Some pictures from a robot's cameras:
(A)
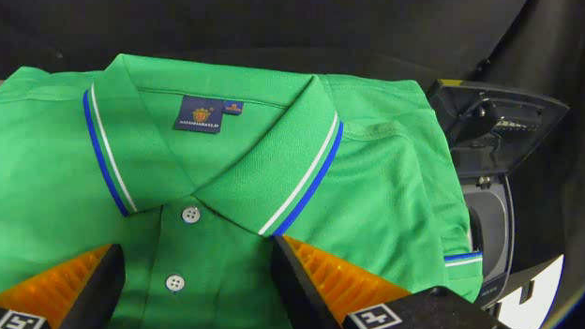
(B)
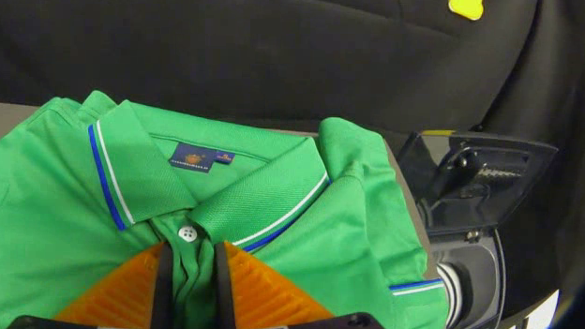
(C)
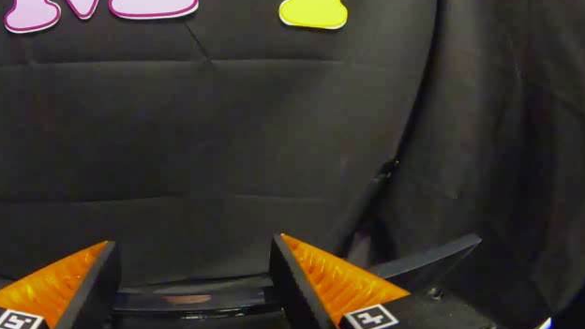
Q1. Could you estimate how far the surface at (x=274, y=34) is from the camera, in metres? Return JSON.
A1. {"answer_m": 0.515}

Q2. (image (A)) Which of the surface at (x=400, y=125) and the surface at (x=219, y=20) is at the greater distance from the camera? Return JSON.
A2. {"answer": "surface at (x=219, y=20)"}

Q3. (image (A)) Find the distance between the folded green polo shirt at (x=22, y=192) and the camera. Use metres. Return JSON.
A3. {"answer_m": 0.125}

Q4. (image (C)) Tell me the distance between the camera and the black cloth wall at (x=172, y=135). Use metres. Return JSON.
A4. {"answer_m": 0.557}

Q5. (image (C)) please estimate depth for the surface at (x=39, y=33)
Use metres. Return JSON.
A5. {"answer_m": 0.336}

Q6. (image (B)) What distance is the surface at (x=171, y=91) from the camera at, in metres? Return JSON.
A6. {"answer_m": 0.645}

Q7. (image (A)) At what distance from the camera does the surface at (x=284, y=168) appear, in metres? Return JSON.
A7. {"answer_m": 0.165}

